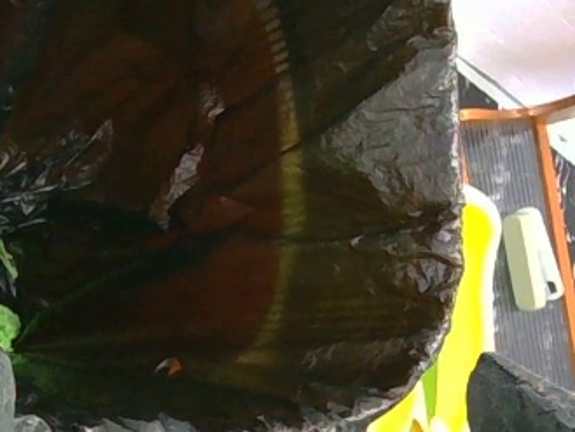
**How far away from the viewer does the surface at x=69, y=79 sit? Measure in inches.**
About 17.4 inches.

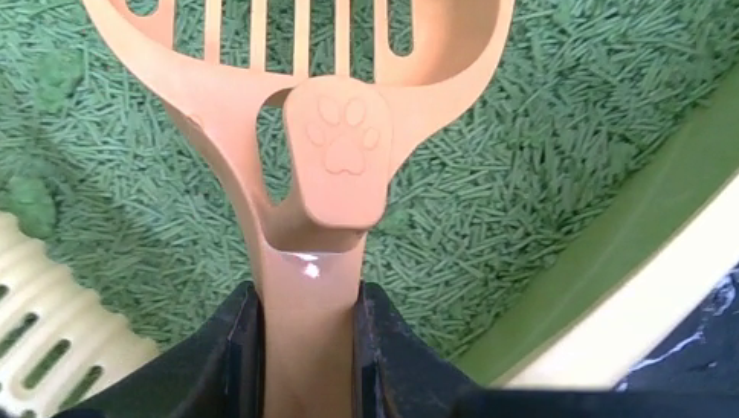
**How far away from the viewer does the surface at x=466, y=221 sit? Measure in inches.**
About 10.0 inches.

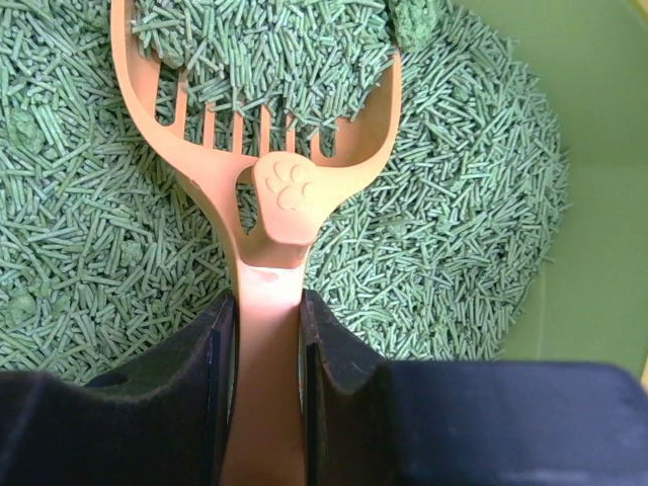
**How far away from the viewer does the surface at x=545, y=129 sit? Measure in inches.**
About 8.2 inches.

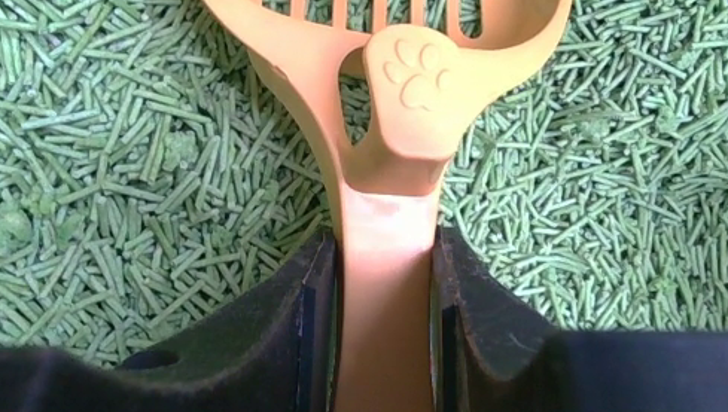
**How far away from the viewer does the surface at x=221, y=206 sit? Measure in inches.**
About 6.1 inches.

